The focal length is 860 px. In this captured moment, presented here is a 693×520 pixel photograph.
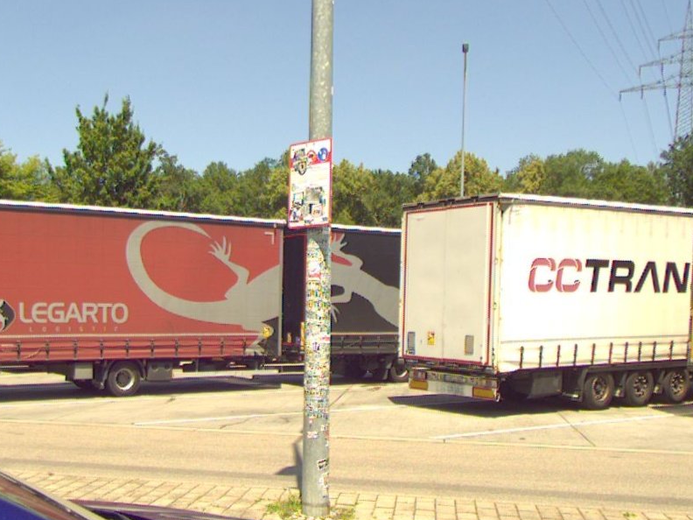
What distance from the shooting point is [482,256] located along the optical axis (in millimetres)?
16224

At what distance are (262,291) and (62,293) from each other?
203 inches

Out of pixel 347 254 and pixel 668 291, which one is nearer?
pixel 668 291

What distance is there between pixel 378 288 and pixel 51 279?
29.9 ft

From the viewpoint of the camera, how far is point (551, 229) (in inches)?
692

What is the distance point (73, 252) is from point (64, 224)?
24.2 inches

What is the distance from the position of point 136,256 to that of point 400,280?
5.77 m

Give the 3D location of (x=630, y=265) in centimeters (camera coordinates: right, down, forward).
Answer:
(574, 17, 1914)

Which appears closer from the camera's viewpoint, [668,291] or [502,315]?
[502,315]

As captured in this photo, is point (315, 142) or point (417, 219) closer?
point (315, 142)

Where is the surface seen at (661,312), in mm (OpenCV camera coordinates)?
(6636, 1136, 19843)

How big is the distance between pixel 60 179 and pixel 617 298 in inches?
1259

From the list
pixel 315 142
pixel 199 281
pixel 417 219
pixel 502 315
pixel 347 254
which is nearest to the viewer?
pixel 315 142

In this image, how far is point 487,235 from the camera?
1658 cm

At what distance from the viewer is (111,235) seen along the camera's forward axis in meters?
18.4

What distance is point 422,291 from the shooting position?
58.5ft

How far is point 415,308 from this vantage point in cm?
1792

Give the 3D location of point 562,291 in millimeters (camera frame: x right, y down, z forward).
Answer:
(4095, 627, 17730)

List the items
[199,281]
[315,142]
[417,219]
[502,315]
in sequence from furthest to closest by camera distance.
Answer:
[199,281] → [417,219] → [502,315] → [315,142]

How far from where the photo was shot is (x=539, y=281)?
17.3 meters

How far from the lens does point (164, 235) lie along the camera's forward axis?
19.2 m

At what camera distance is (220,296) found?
2021 cm

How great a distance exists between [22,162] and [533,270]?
3250cm
